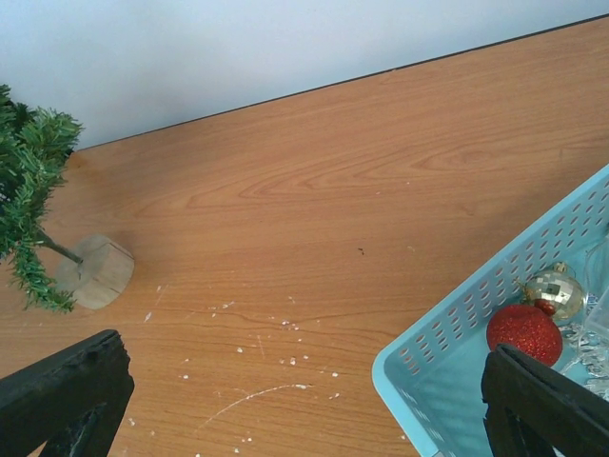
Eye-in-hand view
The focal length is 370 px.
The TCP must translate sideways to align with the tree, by 285mm left.
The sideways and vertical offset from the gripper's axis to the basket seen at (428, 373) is 99mm right and 175mm down.
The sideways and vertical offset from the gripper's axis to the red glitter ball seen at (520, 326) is 148mm right and 108mm down.
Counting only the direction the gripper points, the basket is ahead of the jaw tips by 145mm.
